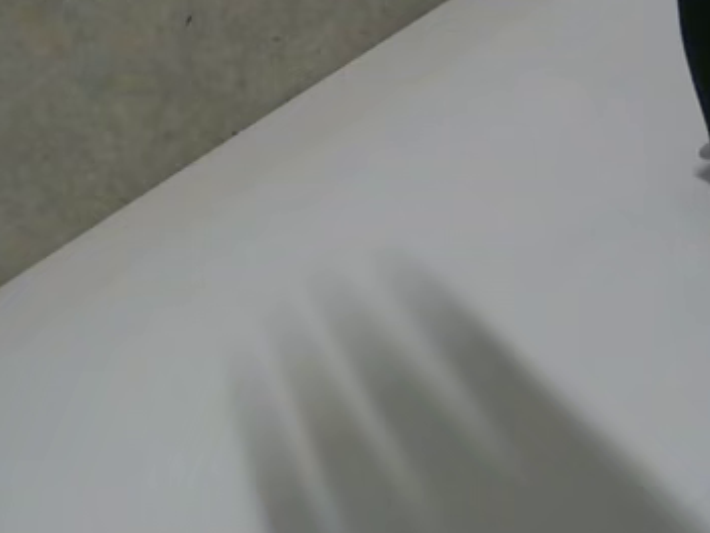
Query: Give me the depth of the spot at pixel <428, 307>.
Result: 367 mm.
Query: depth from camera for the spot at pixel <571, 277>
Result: 331 mm.
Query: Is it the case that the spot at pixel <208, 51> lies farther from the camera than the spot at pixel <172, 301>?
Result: Yes.
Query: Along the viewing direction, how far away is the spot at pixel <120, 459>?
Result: 389 mm.
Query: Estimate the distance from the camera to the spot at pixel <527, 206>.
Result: 391 mm.
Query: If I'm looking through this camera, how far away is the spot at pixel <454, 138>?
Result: 485 mm.
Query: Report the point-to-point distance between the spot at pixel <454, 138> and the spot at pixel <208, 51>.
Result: 255 mm.
